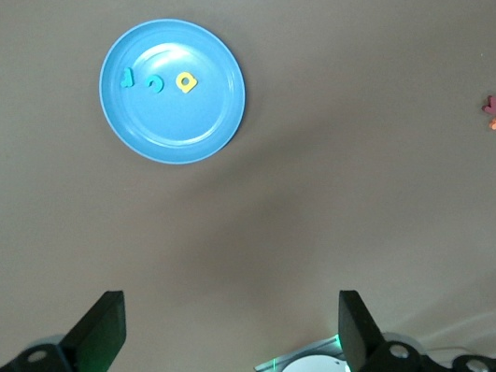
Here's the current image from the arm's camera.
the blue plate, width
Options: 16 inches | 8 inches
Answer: 8 inches
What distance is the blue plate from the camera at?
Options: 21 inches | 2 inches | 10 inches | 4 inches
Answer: 21 inches
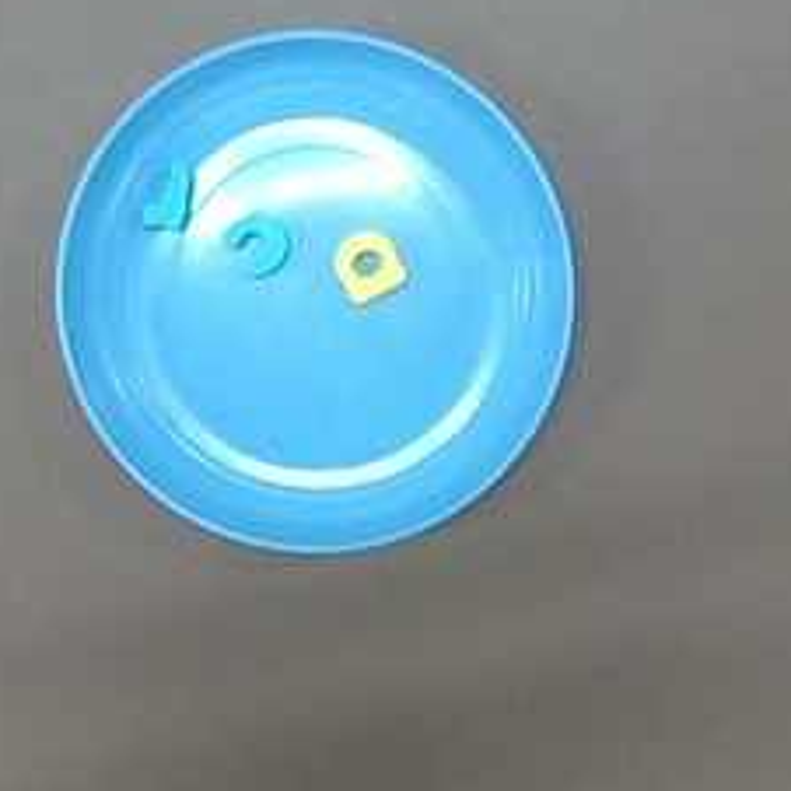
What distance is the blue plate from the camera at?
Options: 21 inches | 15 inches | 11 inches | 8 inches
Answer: 21 inches
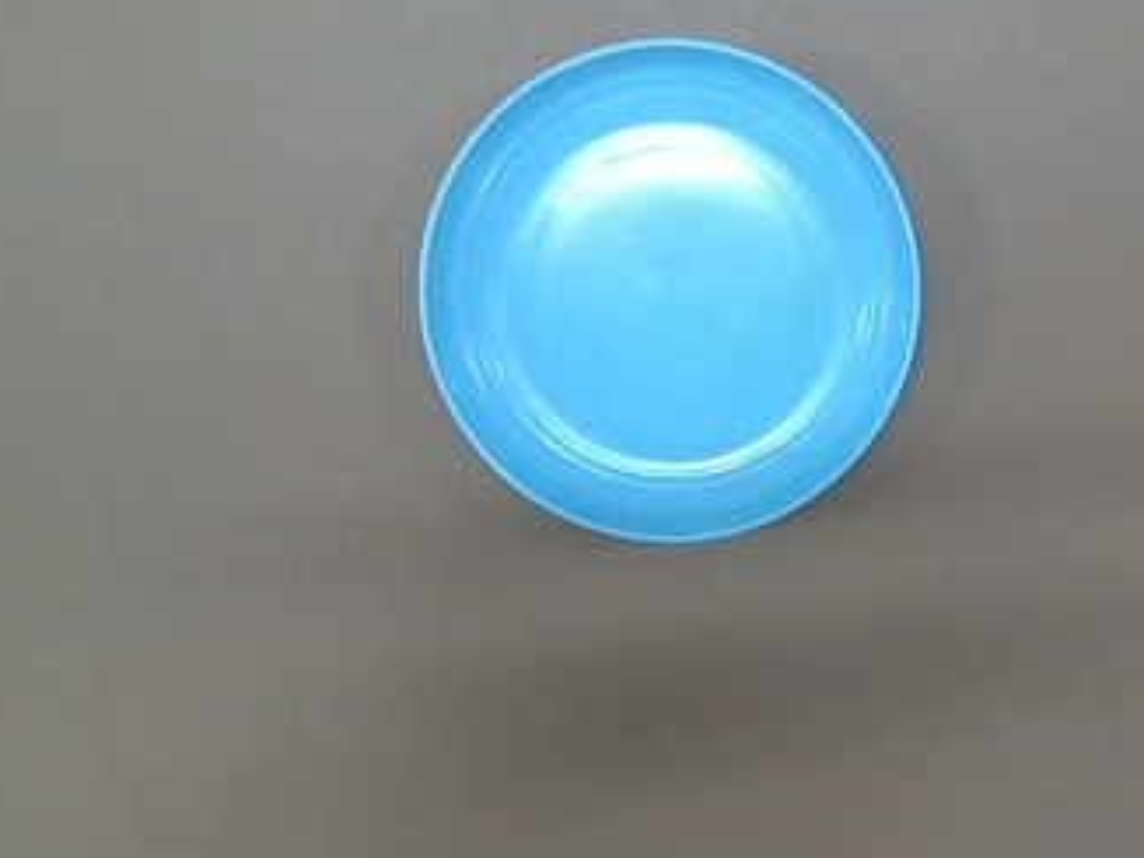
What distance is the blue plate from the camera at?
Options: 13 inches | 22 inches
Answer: 22 inches
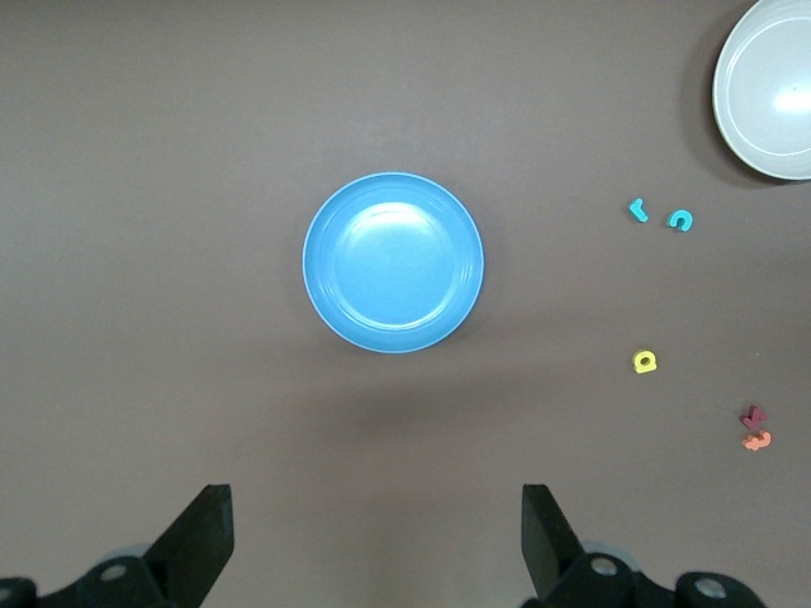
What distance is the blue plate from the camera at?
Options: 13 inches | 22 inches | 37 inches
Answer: 22 inches
